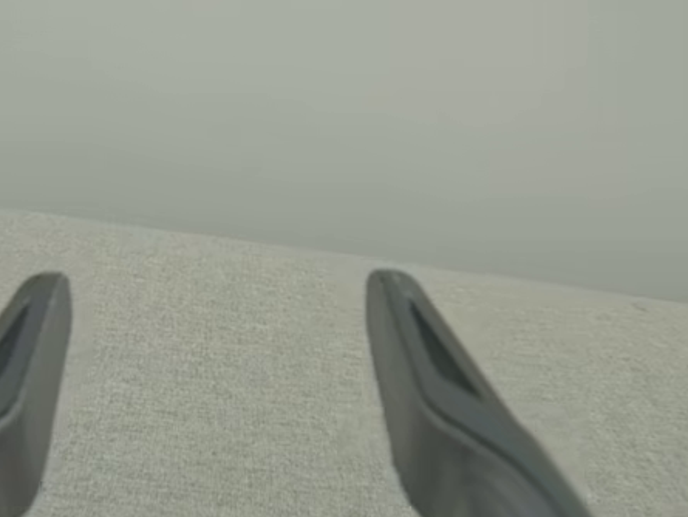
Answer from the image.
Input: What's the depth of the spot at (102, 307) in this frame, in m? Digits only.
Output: 0.390
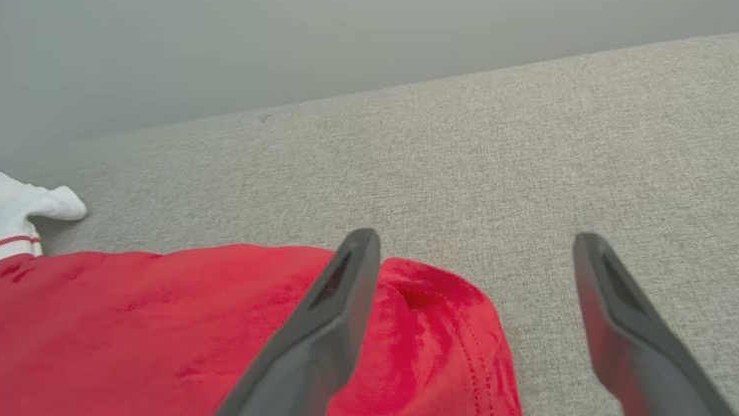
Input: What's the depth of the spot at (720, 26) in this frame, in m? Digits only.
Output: 0.487
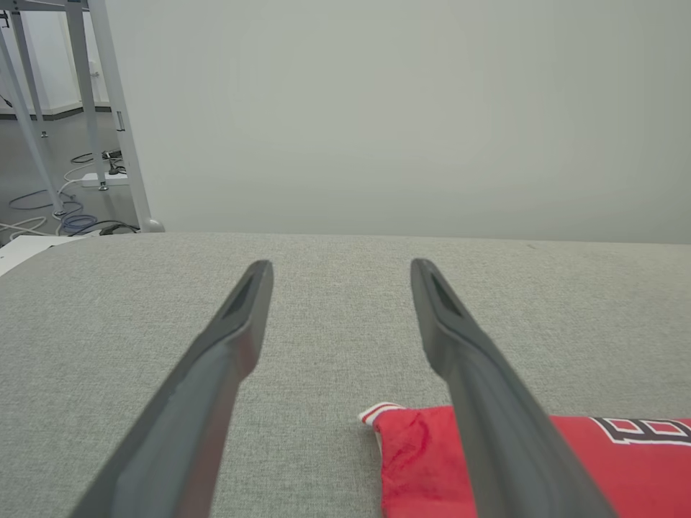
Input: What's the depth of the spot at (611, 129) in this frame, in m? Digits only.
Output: 0.609
